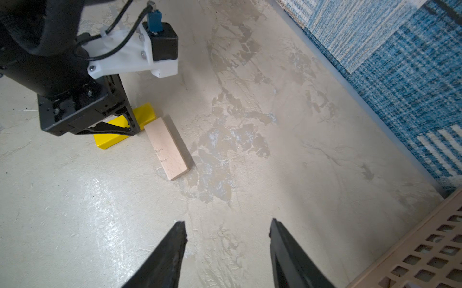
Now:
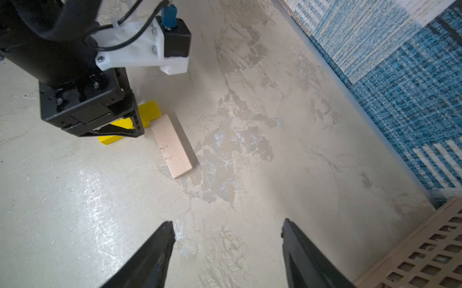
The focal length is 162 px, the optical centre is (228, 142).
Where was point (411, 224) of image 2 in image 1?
[417, 215]
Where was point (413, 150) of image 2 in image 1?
[418, 138]
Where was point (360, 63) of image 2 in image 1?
[356, 51]
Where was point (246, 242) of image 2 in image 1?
[244, 241]
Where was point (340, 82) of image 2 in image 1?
[337, 73]
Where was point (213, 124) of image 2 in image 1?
[207, 124]
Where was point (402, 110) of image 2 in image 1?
[403, 97]
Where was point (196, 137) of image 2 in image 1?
[191, 138]
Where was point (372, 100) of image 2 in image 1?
[371, 89]
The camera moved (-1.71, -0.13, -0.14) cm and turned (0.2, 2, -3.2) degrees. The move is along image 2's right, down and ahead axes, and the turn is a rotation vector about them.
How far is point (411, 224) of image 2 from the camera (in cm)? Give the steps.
Match in image 1: (417, 215)
Lens distortion: small, but non-square pixels can throw off triangulation
Depth: about 24.4 cm
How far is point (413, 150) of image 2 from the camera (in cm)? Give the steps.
Match in image 1: (418, 138)
Lens distortion: small
With the camera's turn undone = (418, 138) rotated by (-0.2, -2, 3.2) degrees = (405, 149)
Shift in x = 405 - 413 = -8 px, too small to triangulate
Depth: about 27.4 cm
